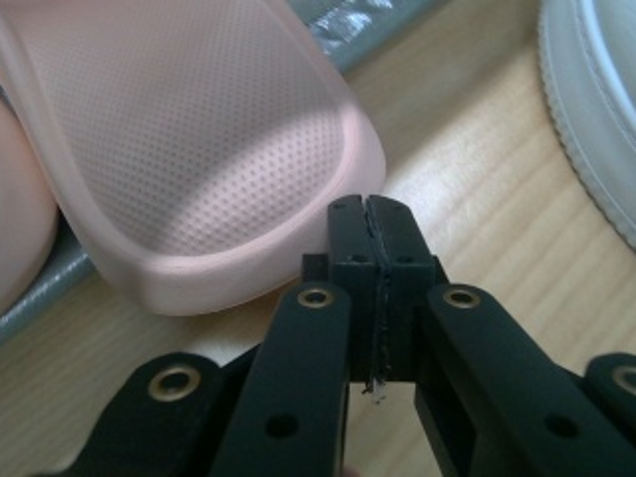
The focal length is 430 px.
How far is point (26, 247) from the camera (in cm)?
11.7
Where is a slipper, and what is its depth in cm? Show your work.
Location: (199, 130)
Endpoints: (49, 179), (307, 33)
Size in the image = sqrt((307 - 49)**2 + (179 - 33)**2) = 296 px
Physical size ~ 8.0 cm
Depth = focal length * physical size / size in the image = 430 * 8.0 / 296 = 11.6 cm
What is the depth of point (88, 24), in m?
0.133
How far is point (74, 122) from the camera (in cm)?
11.7
